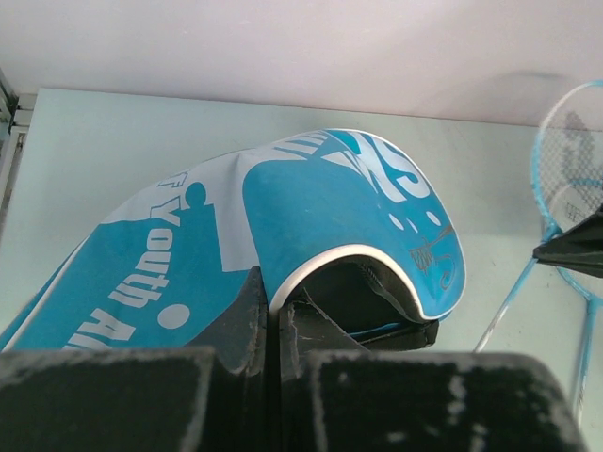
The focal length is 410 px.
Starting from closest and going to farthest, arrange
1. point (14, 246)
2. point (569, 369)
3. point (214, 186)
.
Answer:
1. point (214, 186)
2. point (14, 246)
3. point (569, 369)

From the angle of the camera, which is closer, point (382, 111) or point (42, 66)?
point (42, 66)

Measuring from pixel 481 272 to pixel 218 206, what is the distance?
0.535m

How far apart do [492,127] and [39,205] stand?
73.1 centimetres

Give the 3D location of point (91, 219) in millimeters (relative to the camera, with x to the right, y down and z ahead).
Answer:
(-263, -8, 492)

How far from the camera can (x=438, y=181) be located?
2.141 feet

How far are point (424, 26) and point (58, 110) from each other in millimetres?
516

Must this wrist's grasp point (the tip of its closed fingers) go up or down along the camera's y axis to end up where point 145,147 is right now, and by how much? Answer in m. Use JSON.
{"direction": "up", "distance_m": 0.129}

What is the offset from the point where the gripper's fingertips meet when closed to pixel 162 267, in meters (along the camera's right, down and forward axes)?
(-0.044, -0.002, 0.005)

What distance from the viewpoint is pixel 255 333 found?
8.6 cm

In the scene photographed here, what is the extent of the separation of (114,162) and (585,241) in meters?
0.595

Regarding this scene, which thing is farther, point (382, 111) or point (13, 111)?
point (382, 111)

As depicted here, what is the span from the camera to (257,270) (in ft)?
0.406

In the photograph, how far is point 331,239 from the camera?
0.395 ft

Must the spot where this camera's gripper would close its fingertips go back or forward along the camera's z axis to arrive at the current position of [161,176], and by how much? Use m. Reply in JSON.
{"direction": "forward", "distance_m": 0.392}

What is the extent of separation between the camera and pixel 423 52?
23.15 inches

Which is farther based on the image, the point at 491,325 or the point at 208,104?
the point at 208,104

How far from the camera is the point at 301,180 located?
0.153m

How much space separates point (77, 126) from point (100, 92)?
0.224 feet

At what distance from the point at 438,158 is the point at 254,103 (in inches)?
12.29

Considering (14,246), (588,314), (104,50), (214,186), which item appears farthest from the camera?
(588,314)

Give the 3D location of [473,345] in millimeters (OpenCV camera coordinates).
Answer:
(224, 156, 540)

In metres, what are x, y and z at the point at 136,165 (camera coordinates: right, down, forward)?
(-0.226, -0.083, 0.541)

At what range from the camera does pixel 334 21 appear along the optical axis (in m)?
0.526

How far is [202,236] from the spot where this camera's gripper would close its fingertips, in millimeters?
31

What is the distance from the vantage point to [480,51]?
0.600 m

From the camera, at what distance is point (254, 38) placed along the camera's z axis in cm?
53.3
